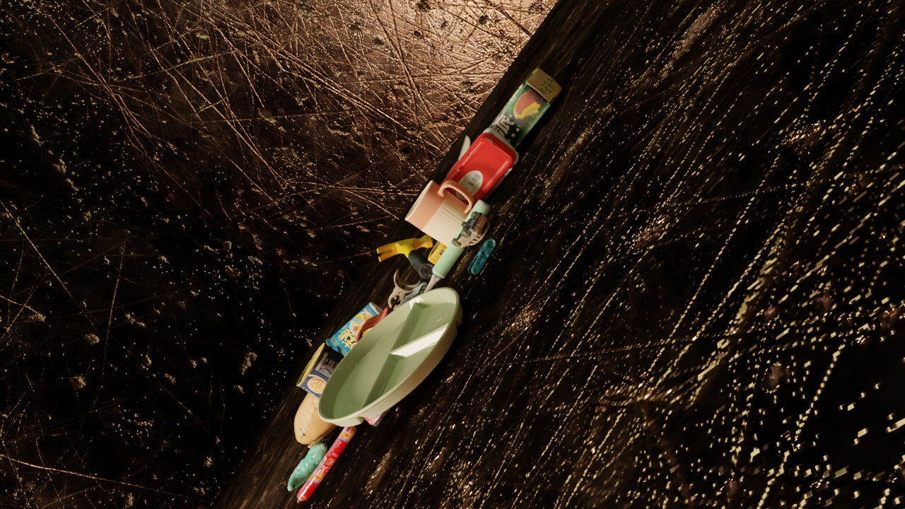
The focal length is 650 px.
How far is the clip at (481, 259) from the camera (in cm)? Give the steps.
Edges: (493, 238), (471, 275)
Real size across the view ≈ 5.7 cm
Size in the image = √((493 - 471)² + (275 - 238)²) = 43 px
Distance from the camera = focal length × real size / size in the image = 650 × 5.7 / 43 = 86.2 cm
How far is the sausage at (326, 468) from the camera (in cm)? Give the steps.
Edges: (353, 426), (298, 502)
Real size across the view ≈ 13.9 cm
Size in the image = √((353 - 298)² + (502 - 426)²) = 94 px
Distance from the camera = focal length × real size / size in the image = 650 × 13.9 / 94 = 96.1 cm
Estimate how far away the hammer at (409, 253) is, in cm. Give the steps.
Edges: (377, 247), (431, 247)
Real size across the view ≈ 11.1 cm
Size in the image = 431 - 377 = 54 px
Distance from the camera = focal length × real size / size in the image = 650 × 11.1 / 54 = 133.6 cm
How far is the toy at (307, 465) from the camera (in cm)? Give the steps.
Edges: (325, 440), (288, 491)
Real size across the view ≈ 10.5 cm
Size in the image = √((325 - 288)² + (491 - 440)²) = 63 px
Distance from the camera = focal length × real size / size in the image = 650 × 10.5 / 63 = 108.3 cm
